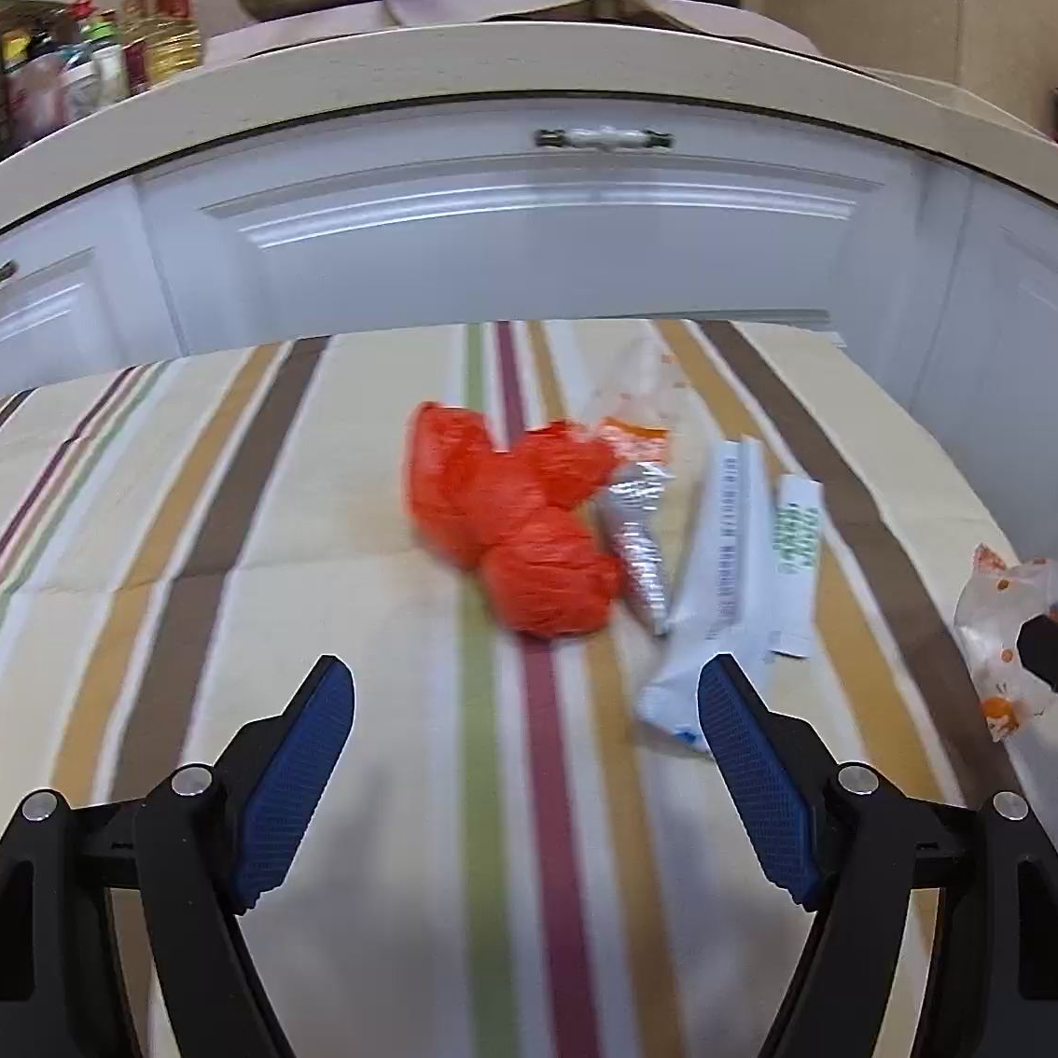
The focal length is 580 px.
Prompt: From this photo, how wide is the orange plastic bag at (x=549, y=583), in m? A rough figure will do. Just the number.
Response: 0.04

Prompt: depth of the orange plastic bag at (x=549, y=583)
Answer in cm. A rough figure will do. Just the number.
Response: 18

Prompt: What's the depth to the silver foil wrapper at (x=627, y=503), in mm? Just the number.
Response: 214

